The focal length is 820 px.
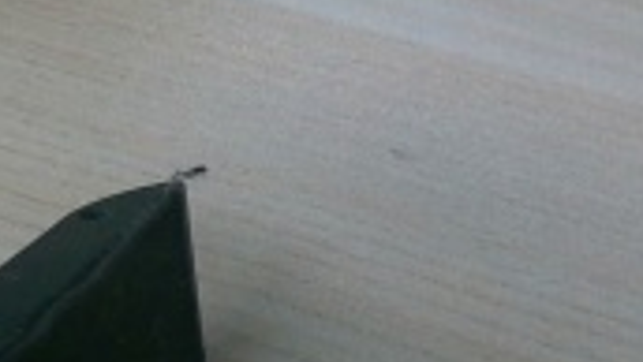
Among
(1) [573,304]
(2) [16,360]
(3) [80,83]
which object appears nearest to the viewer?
(2) [16,360]

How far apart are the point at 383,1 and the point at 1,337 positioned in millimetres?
91

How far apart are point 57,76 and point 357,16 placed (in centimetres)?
4.9

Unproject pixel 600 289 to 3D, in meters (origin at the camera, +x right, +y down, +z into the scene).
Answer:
(0.039, 0.015, 0.110)

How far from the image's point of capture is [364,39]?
0.443 feet

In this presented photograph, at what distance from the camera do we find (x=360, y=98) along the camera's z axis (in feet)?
0.427

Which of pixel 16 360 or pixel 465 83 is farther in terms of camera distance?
pixel 465 83

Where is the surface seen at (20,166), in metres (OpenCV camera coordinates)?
(-0.044, -0.002, 0.134)

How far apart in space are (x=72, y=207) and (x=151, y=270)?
0.053m

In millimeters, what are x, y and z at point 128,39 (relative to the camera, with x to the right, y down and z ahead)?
(-31, -24, 142)

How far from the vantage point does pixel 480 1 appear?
0.134 meters

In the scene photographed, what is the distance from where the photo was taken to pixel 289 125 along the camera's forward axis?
130mm

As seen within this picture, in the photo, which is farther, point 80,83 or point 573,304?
point 80,83

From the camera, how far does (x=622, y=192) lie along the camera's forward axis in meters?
0.115

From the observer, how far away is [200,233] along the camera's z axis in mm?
126

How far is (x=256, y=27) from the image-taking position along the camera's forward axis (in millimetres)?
139

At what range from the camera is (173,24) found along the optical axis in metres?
0.142

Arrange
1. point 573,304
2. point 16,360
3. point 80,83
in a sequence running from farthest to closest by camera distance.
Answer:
point 80,83, point 573,304, point 16,360

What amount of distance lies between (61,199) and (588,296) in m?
0.080

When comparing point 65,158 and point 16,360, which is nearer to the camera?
point 16,360

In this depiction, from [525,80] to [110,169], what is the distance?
2.58 inches

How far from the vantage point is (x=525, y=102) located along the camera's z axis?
0.125 m
